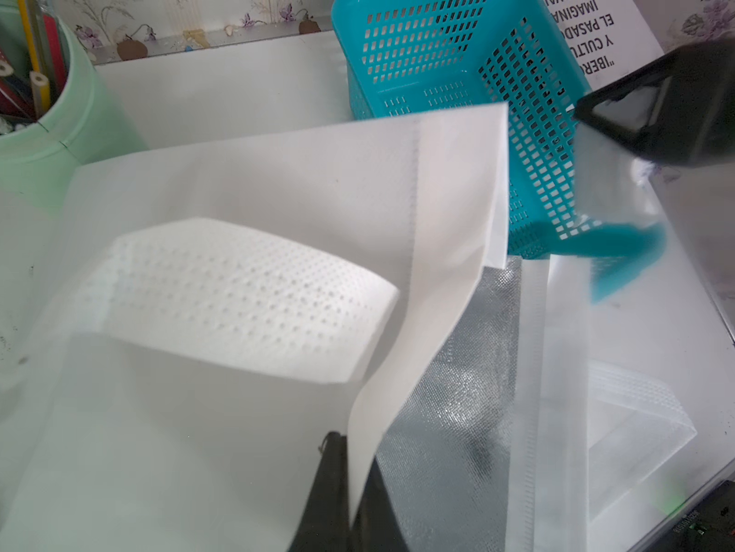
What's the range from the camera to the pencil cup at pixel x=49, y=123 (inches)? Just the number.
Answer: 6.6
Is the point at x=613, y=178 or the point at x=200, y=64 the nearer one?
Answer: point at x=613, y=178
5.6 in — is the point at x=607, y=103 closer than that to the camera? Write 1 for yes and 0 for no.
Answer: 0
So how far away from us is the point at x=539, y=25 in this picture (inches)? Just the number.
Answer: 14.6
